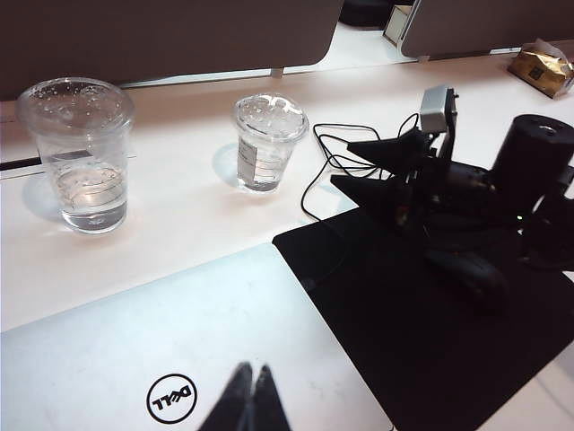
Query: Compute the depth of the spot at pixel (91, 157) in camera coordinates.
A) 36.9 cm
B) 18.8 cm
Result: A)
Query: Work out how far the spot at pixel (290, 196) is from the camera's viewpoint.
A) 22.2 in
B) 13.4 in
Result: A)
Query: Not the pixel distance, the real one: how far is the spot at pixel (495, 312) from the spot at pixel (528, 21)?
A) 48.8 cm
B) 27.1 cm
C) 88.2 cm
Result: C)
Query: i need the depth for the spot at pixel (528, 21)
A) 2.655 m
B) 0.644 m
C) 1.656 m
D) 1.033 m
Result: D)
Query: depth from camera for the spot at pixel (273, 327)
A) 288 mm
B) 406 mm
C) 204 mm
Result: B)
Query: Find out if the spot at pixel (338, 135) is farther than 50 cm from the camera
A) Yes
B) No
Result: A)
